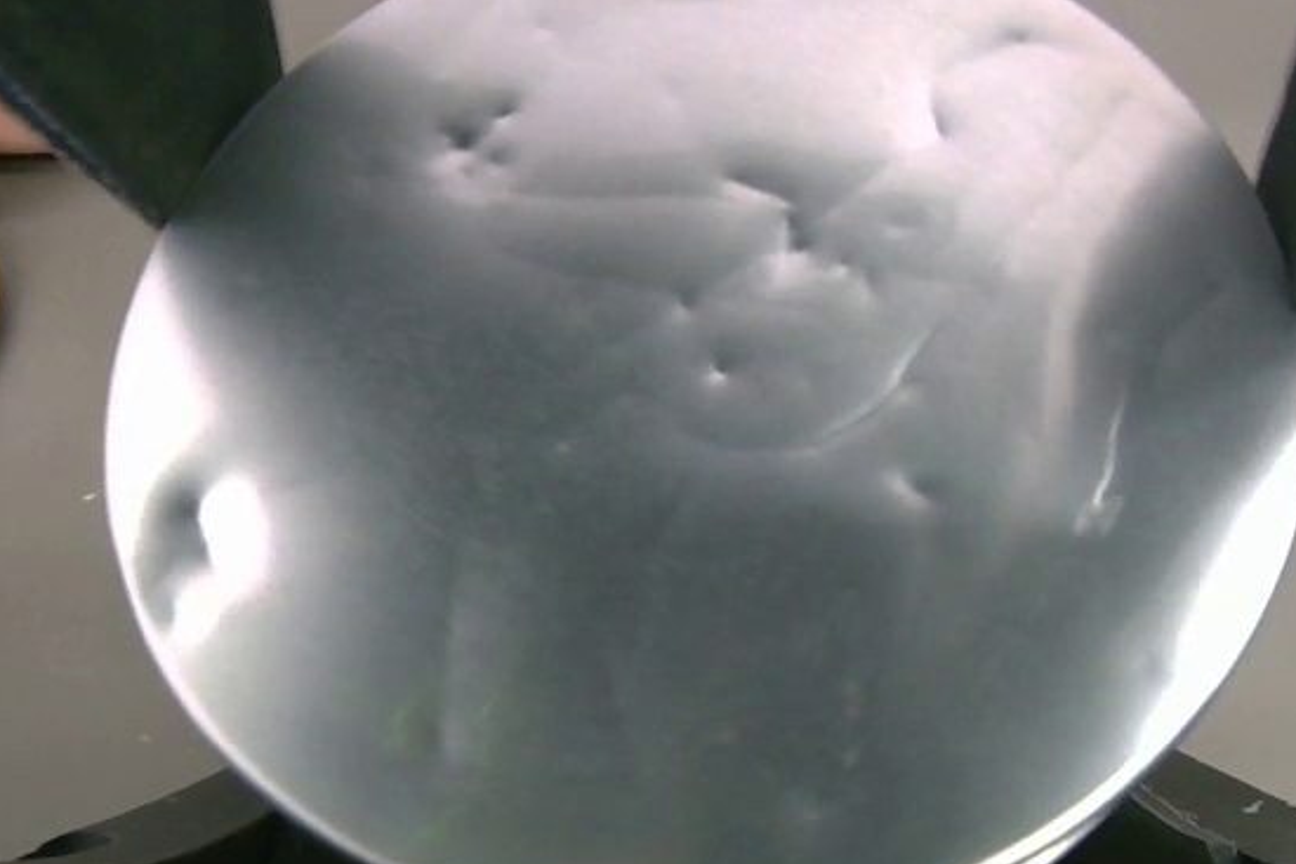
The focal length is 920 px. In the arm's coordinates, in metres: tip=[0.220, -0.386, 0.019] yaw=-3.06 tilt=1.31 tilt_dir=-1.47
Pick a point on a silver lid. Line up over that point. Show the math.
Silver lid: pixel (705, 443)
Going straight down, the gripper lands at: (727, 675)
Gap right in the picture ≈ 0.004 m
Gap up in the picture ≈ -0.011 m (measured in the arm's xy plane; from this camera angle, the point appears above the landing spot)
Picture right, in the arm's axes = (cos(yaw), sin(yaw)) = (cos(-3.06), sin(-3.06)) = (-0.997, -0.082)
Picture up, in the arm's axes = (-sin(yaw), cos(yaw)) = (0.082, -0.997)
Move = gap right * picture right + gap up * picture up = 0.004 * (-0.997, -0.082) + (-0.011) * (0.082, -0.997) = (-0.005, 0.011) m
Target = tip + move = (0.220, -0.386) + (-0.005, 0.011) = (0.215, -0.375) m
Length of the move = sqrt((-0.005)^2 + 0.011^2) = 0.012 m
Lined up before moving (within 0.02 m)? 0.012 < 0.02, so yes
